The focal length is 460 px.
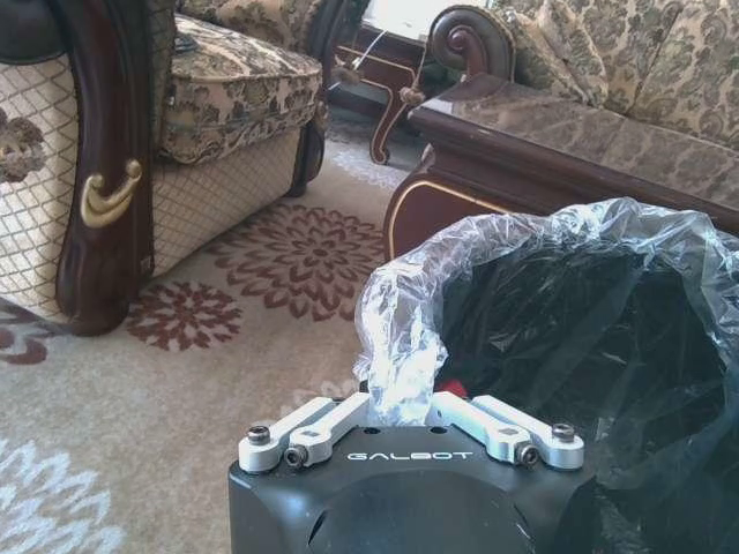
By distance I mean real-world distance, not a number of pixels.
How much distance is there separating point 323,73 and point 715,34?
168.8cm

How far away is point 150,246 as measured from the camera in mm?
827

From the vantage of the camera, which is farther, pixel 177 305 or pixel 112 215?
pixel 177 305

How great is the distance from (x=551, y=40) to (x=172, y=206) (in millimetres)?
1430

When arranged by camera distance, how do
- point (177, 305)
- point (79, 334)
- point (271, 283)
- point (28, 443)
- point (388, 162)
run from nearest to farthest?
point (28, 443) < point (79, 334) < point (177, 305) < point (271, 283) < point (388, 162)

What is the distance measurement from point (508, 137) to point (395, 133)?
1.610 metres

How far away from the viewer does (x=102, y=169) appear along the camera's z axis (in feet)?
2.081

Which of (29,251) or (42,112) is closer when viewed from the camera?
(42,112)

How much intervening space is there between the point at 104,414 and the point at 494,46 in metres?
1.563

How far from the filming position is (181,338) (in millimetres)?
842

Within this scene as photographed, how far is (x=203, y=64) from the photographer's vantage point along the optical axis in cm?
76.0

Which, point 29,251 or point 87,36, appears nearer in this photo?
point 87,36

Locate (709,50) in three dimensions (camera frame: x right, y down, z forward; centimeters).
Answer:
(137.0, -95.3, 183.3)

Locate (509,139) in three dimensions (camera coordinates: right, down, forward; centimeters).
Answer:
(17.5, -18.5, 57.6)

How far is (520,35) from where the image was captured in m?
1.570

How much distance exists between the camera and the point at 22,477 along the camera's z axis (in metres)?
0.573

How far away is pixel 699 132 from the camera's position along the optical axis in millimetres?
1907

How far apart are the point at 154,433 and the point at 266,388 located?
191 millimetres

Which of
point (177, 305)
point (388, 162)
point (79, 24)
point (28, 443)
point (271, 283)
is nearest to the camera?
point (79, 24)

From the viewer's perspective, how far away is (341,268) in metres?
1.179

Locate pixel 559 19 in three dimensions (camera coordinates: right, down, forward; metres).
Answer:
(0.646, -0.916, 1.552)

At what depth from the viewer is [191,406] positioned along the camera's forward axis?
0.725 meters

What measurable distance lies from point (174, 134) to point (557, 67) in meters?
1.391
